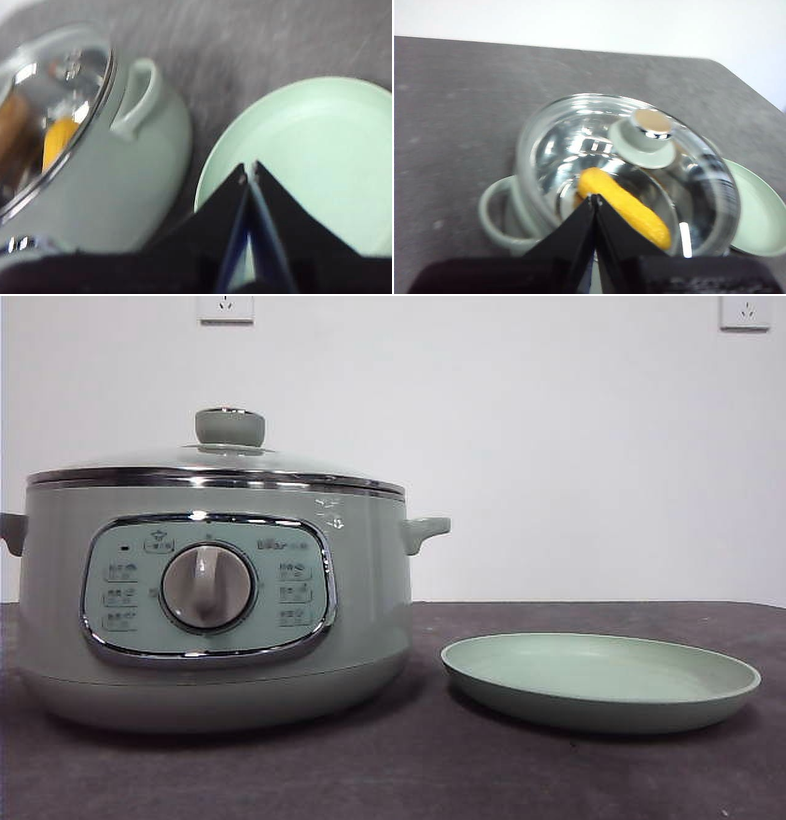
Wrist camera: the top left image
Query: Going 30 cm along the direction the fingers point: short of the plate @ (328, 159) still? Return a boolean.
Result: false
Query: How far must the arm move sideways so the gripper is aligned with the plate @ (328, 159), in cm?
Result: Estimate: 6.6 cm right.
